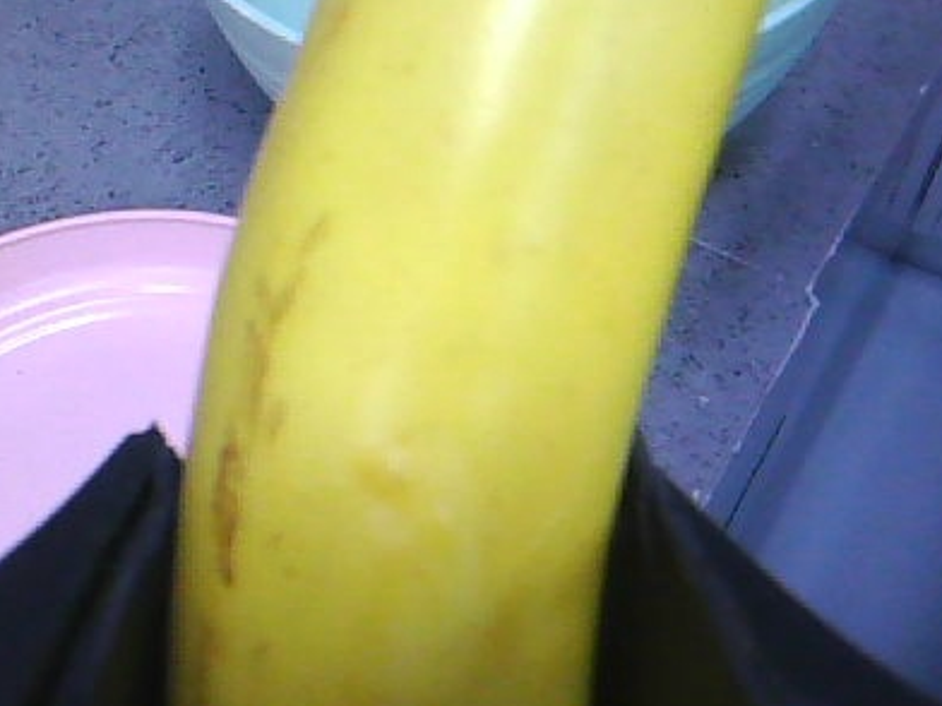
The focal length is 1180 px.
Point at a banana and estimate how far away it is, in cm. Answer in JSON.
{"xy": [493, 133], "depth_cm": 8.8}
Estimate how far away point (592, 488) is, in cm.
9.6
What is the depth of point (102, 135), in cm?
40.1
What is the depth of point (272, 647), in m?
0.09
